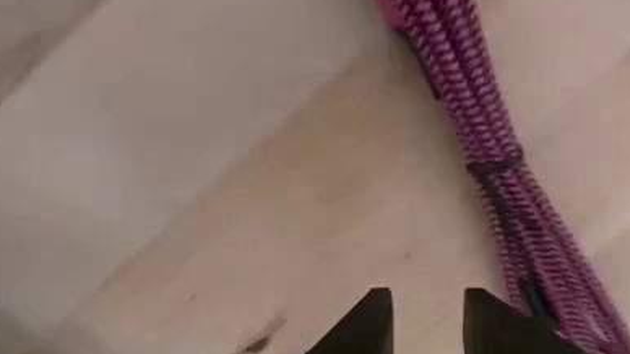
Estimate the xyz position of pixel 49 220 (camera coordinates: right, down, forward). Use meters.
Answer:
(-0.071, 0.012, 0.151)

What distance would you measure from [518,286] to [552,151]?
4.4 cm

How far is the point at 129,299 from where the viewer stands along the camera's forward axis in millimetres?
160

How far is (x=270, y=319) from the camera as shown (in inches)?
6.55

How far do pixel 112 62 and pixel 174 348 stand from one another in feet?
0.283

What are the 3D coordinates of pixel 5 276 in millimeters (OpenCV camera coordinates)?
(-85, 28, 155)

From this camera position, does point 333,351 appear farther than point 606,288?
No

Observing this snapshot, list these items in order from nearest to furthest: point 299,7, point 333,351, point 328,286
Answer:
point 333,351
point 299,7
point 328,286

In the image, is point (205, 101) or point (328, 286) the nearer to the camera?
point (205, 101)

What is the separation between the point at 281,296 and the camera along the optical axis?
0.538ft

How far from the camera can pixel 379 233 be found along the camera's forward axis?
160 millimetres

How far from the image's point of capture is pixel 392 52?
144mm

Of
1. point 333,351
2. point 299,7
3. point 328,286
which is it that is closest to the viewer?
point 333,351

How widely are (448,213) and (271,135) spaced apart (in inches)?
2.31

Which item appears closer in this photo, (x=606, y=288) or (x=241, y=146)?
(x=241, y=146)

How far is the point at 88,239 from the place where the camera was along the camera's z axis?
154 mm

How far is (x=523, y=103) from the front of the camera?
0.493 feet

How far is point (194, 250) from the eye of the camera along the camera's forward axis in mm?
157

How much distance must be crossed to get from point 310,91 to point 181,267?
6.4cm

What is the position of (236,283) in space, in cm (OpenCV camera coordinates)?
(-2.3, 3.2, 16.1)

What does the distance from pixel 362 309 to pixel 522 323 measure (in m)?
0.027

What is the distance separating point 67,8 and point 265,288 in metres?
0.089

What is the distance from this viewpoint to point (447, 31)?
13.0 centimetres
